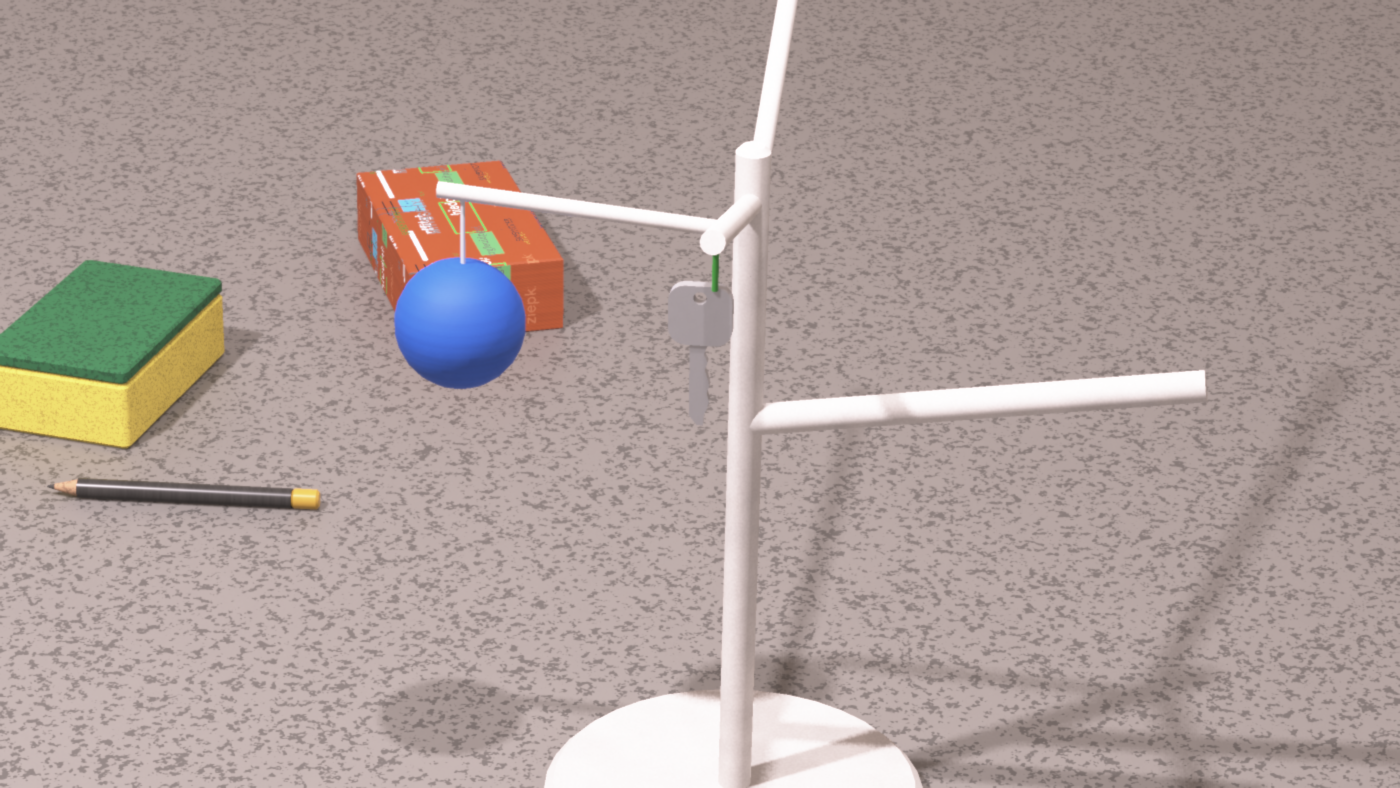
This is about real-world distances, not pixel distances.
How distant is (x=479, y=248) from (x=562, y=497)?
0.590 ft

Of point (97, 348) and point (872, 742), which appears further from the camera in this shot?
point (97, 348)

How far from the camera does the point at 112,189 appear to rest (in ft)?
5.624

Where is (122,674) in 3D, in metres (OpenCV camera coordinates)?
(-0.211, 0.103, 1.300)

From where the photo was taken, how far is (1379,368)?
1562 millimetres

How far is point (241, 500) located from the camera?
1.417 metres

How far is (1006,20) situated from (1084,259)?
0.329 metres

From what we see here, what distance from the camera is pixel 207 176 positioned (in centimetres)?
173.2

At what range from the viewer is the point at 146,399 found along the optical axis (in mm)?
1472

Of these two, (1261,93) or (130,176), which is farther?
(1261,93)

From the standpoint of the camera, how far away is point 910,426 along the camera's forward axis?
150.0cm

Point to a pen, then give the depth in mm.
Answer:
[191, 493], 1418 mm

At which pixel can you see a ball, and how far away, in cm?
[460, 323], 113.5 cm

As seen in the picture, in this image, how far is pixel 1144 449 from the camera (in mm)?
1485

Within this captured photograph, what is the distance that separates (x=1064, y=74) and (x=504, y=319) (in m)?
0.800

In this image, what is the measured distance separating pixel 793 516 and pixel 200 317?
0.915 feet

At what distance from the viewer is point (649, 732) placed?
1.245 metres

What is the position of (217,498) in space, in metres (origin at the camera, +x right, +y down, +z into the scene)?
(-0.192, 0.042, 1.418)

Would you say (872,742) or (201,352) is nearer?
(872,742)
